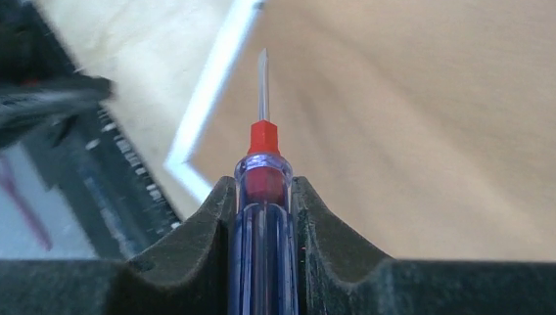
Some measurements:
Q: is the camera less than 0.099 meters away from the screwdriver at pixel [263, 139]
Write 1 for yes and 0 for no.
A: 0
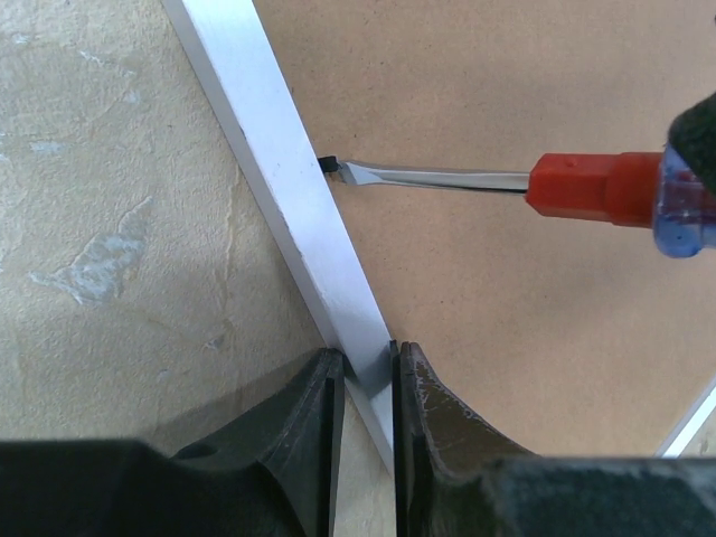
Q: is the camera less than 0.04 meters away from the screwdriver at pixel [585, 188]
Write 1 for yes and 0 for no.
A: 0
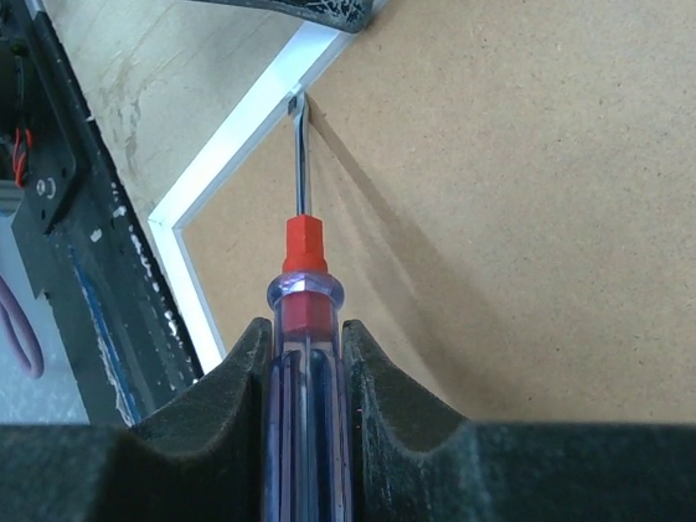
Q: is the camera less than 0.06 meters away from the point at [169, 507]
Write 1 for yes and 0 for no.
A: 1
